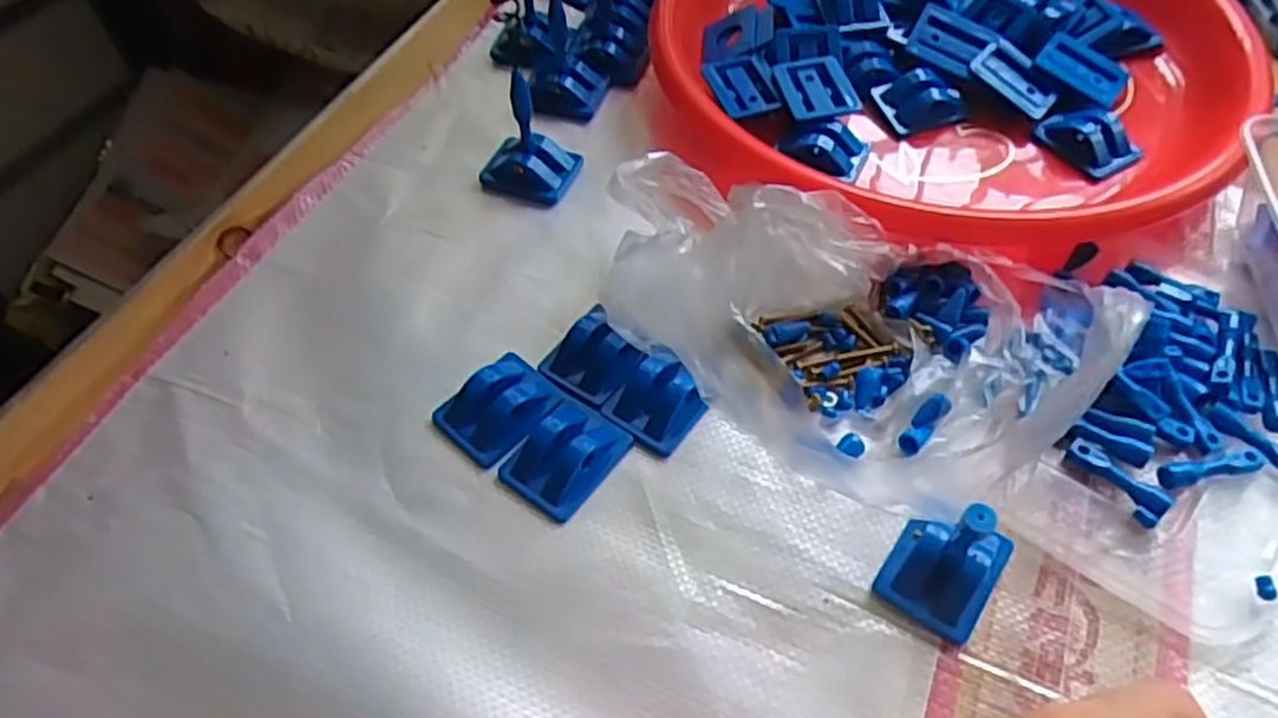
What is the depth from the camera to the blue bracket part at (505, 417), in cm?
32.3
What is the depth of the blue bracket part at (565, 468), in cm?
31.0
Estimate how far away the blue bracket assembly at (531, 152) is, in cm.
39.0
